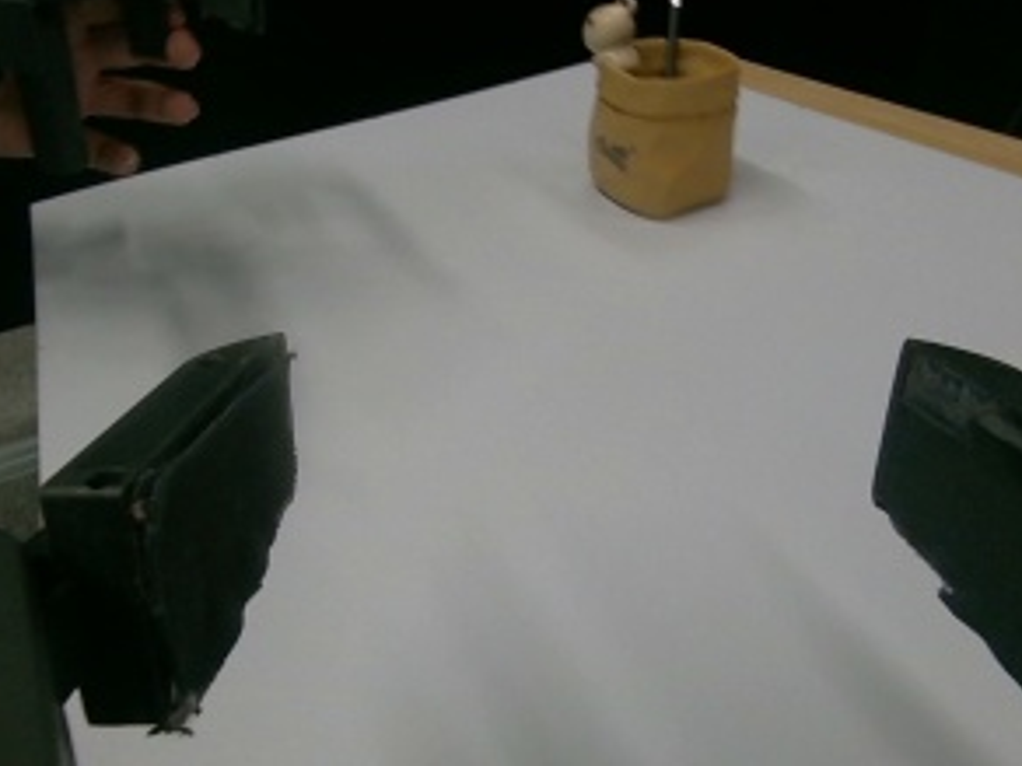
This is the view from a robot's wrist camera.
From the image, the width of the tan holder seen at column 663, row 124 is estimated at 0.074 meters.
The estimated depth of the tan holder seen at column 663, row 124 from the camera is 0.385 meters.
